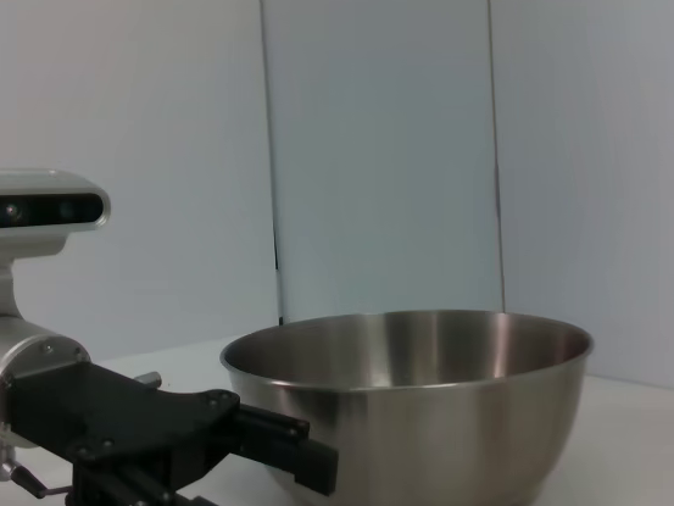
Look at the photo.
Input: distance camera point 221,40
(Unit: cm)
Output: 97.1
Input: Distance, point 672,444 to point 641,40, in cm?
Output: 32.2
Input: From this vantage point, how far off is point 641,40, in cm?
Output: 60.9
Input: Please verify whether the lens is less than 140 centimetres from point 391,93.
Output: Yes
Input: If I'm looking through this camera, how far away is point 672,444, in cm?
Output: 50.0
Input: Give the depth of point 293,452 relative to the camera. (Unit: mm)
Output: 326
